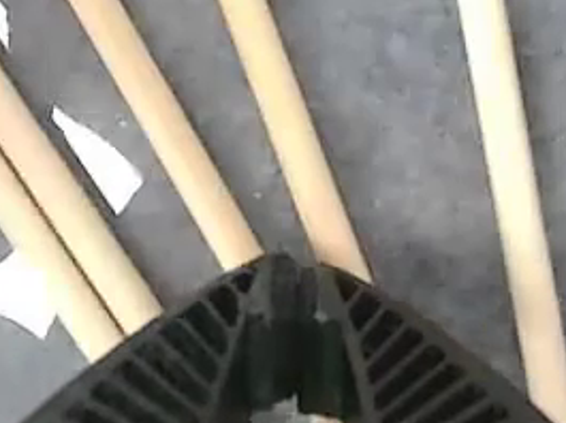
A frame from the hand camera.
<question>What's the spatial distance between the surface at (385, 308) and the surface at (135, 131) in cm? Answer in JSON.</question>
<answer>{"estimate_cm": 4.2}</answer>
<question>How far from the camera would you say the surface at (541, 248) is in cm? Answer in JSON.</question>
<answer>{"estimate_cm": 12.4}</answer>
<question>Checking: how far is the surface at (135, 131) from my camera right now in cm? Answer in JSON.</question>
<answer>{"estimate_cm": 13.1}</answer>
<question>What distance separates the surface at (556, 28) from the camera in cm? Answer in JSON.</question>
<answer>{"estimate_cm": 12.0}</answer>
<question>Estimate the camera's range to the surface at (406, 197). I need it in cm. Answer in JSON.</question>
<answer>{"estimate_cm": 12.7}</answer>
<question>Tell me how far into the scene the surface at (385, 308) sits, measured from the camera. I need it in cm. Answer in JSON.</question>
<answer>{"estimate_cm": 11.4}</answer>
